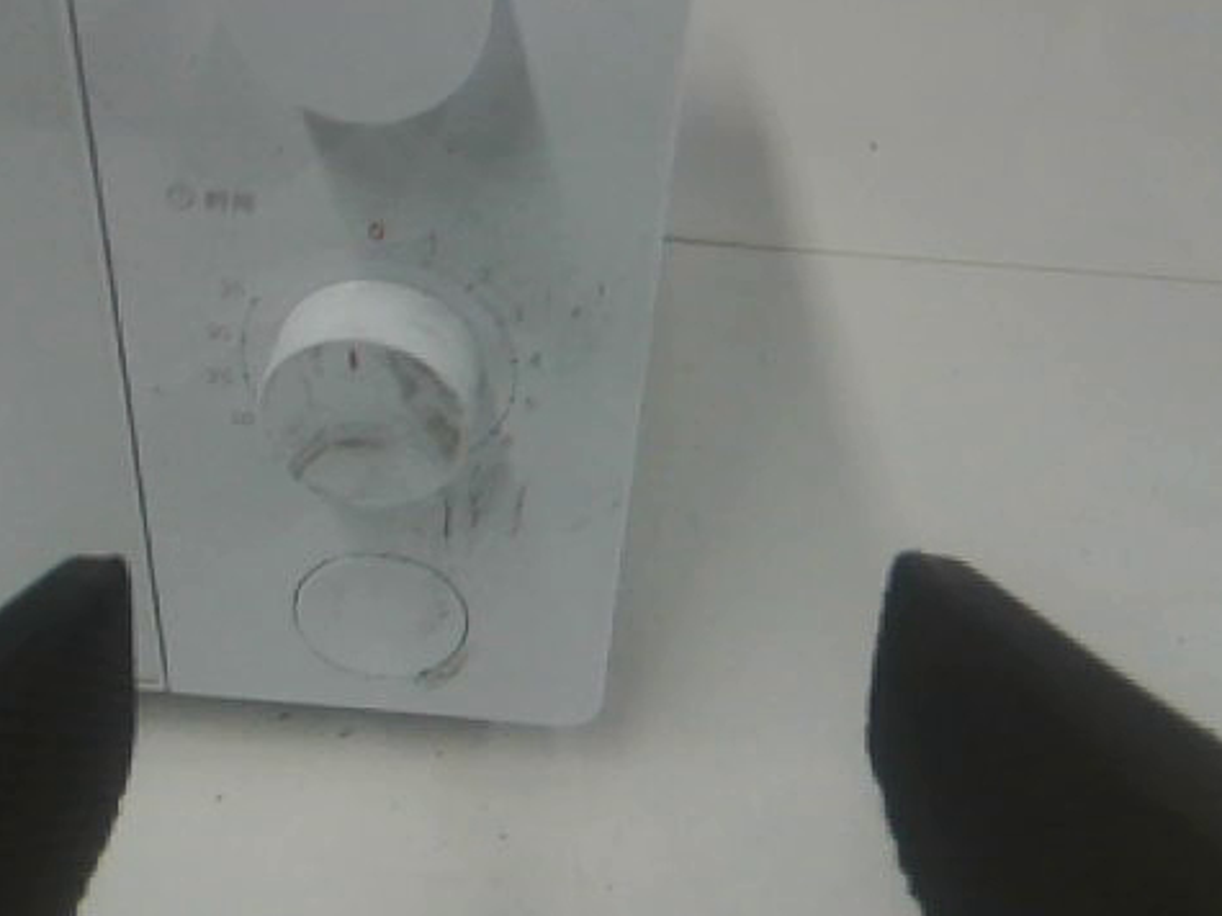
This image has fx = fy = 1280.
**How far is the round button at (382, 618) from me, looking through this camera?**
Roughly 26.1 centimetres from the viewpoint.

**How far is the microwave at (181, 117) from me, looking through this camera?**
Roughly 20.3 centimetres from the viewpoint.

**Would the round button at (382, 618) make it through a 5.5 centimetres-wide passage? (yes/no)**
Yes

